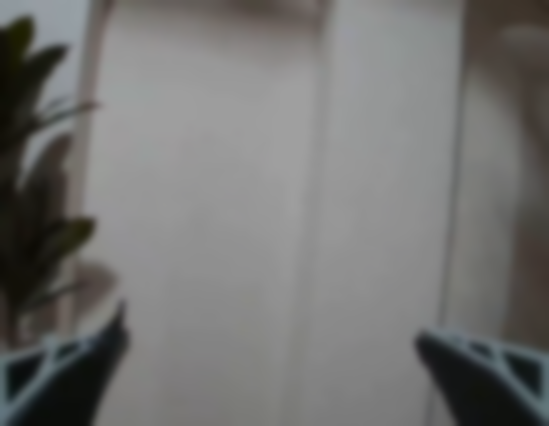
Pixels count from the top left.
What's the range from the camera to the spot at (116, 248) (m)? 1.47
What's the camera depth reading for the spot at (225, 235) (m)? 1.54
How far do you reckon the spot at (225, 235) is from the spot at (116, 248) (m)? 0.38
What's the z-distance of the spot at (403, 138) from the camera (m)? 1.48
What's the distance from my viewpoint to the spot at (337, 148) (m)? 1.43
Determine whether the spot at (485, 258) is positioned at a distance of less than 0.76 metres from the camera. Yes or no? No
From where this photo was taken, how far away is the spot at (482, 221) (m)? 1.76
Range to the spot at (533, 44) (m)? 1.80
